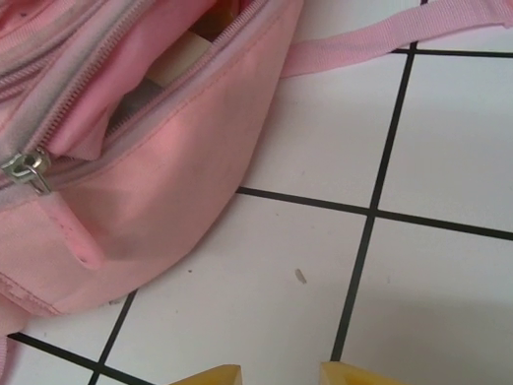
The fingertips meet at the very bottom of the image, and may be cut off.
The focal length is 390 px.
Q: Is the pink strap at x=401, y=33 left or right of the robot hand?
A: right
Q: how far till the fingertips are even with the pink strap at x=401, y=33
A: roughly 176 millimeters
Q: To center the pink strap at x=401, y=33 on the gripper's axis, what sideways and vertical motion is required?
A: 69 millimeters to the right, 79 millimeters up
